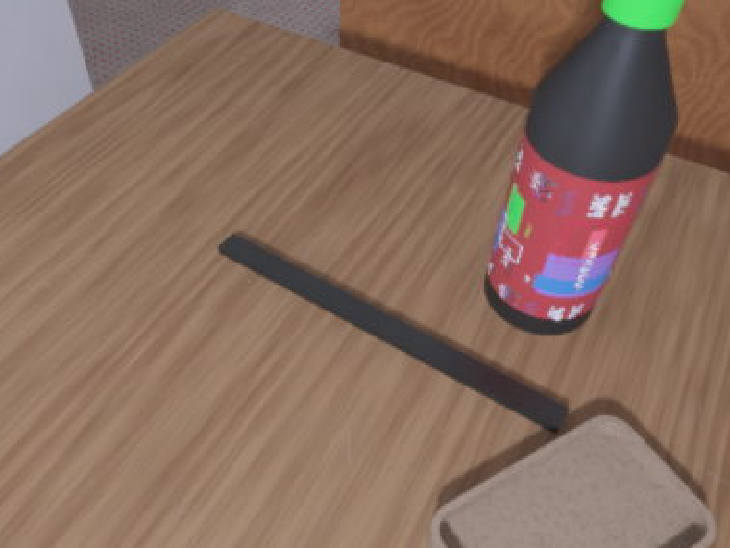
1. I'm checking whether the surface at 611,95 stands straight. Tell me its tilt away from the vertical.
approximately 27 degrees
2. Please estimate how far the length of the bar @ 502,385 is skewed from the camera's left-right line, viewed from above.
approximately 32 degrees
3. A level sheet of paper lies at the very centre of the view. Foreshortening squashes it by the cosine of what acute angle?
approximately 42 degrees
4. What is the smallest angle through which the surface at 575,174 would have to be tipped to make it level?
approximately 89 degrees
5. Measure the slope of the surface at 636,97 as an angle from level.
approximately 63 degrees
